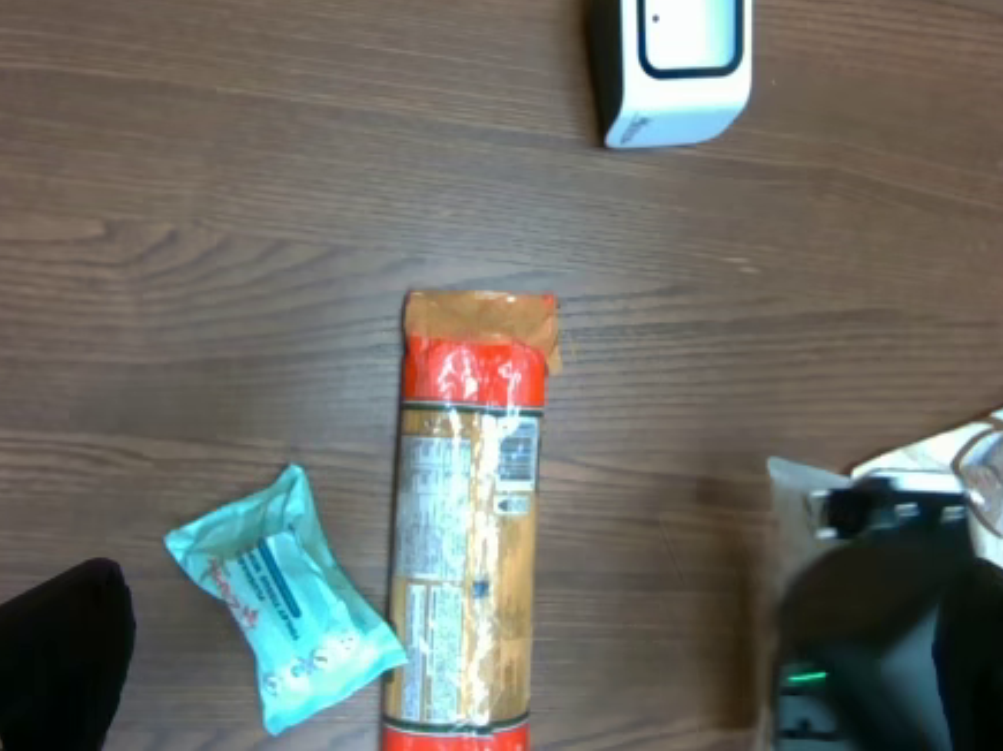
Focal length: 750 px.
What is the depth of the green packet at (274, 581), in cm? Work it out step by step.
Real size ≈ 12.6 cm
Opposite edges: (231, 503), (340, 699)
Size in pixels = √((340 − 231)² + (699 − 503)²) = 224 px
Depth = focal length × real size ÷ size in pixels = 750 × 12.6 ÷ 224 = 42.2 cm
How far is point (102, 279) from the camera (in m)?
0.435
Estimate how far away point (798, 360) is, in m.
0.537
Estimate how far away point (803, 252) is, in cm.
54.8
